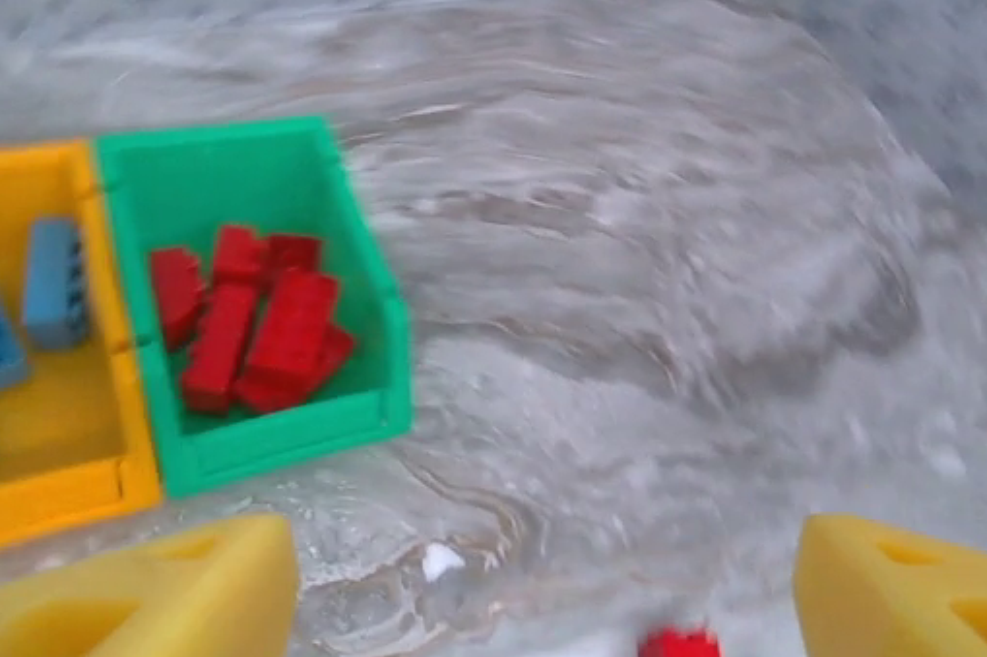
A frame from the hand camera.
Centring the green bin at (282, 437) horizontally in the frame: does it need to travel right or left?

Right

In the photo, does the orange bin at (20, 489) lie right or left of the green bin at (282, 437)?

Left

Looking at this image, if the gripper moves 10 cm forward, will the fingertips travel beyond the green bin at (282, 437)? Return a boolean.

False

